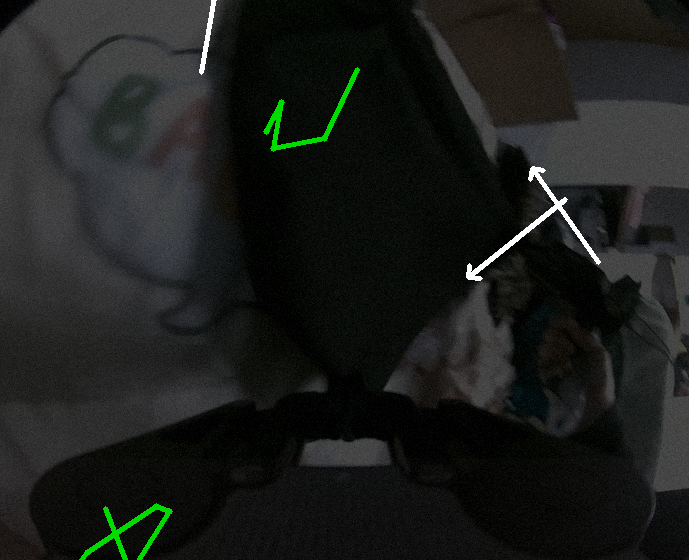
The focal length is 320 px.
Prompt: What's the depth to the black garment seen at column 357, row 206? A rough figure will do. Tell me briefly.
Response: The depth is 17 cm.

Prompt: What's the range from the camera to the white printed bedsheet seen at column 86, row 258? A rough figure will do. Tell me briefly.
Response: Estimated at 11 cm.

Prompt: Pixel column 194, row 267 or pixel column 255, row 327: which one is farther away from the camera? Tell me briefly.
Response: Pixel column 255, row 327.

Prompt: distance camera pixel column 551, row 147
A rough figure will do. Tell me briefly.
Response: 56 cm, roughly.

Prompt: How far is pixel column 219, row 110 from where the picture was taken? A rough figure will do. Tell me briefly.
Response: The camera is 15 cm from pixel column 219, row 110.

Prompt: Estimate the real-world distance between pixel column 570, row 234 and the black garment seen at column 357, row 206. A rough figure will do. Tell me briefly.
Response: ~101 cm

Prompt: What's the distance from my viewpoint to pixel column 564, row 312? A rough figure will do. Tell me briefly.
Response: Somewhere near 30 cm.

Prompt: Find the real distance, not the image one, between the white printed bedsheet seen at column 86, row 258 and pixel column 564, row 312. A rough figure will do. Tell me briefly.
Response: 41 cm or so.

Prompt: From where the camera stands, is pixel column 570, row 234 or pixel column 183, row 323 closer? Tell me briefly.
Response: Pixel column 183, row 323, I think.

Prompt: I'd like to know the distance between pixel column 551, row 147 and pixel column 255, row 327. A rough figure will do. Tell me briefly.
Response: ~74 cm

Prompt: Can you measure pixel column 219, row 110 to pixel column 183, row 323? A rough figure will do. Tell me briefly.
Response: About 12 cm.

